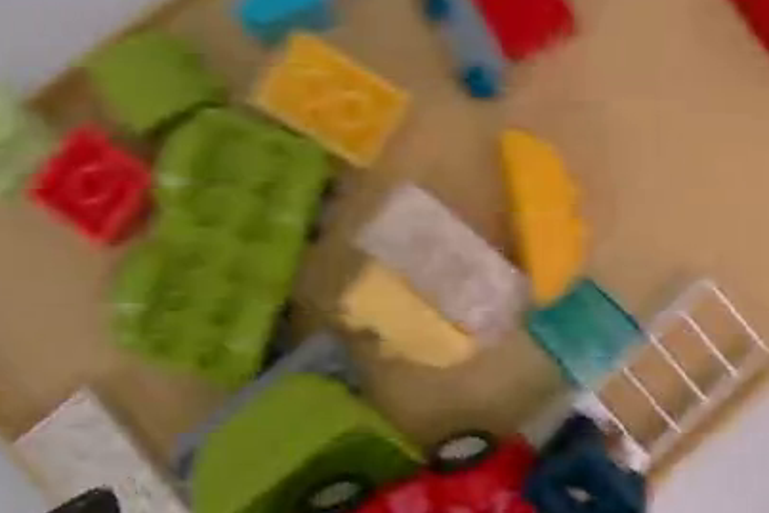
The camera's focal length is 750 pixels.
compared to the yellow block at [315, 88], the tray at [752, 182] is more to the right in this shot.
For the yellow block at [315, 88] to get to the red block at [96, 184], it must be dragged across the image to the left.
